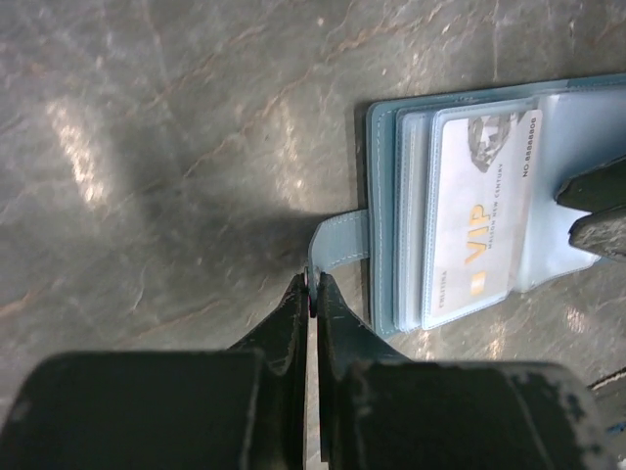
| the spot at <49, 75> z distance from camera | 0.11 m |
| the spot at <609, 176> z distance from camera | 0.17 m |
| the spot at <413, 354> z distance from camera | 0.20 m |
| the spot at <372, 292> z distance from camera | 0.17 m |
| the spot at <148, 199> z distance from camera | 0.13 m |
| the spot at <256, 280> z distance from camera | 0.15 m |
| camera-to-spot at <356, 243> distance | 0.16 m |
